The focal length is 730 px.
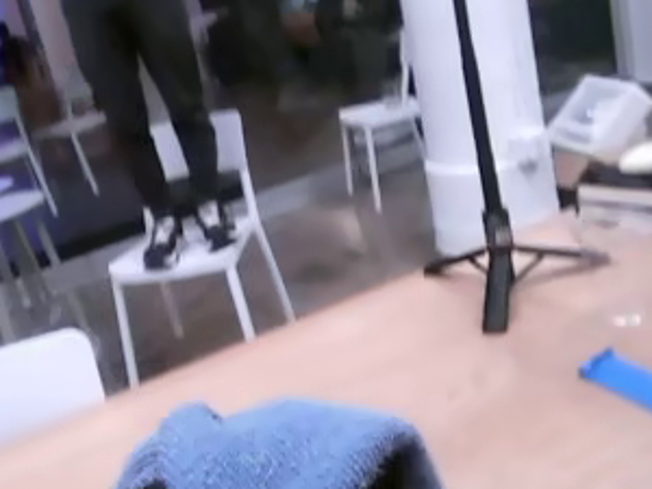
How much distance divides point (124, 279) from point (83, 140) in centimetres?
141.5

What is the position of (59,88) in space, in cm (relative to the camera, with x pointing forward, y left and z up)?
(319.4, 120.1, 71.0)

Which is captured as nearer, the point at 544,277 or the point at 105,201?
the point at 544,277

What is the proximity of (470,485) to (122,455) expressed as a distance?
13.51 inches

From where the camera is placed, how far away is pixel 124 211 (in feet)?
11.177

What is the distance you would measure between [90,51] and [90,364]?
1.389m

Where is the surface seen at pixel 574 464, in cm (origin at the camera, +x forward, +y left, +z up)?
(63.6, -19.3, -17.2)

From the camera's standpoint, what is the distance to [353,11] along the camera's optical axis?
387.6 centimetres

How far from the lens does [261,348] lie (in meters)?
0.921

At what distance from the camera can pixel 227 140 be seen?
2.335m

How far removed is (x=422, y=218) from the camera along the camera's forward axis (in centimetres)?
329.5

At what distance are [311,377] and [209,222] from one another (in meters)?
1.471

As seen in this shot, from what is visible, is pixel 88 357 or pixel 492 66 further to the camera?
pixel 492 66

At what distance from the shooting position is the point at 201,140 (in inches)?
87.68

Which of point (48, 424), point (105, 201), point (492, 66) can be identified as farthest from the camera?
point (105, 201)

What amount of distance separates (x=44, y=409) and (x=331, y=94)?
323.4 cm

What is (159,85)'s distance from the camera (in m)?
2.115

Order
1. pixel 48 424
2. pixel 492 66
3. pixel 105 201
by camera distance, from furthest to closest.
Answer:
pixel 105 201 → pixel 492 66 → pixel 48 424

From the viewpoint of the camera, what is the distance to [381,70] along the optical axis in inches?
158.42

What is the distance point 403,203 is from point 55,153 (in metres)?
1.637

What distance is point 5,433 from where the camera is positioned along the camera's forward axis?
0.830m

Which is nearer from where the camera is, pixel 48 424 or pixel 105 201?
pixel 48 424

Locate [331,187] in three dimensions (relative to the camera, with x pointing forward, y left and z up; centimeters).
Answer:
(394.9, -2.8, 30.0)
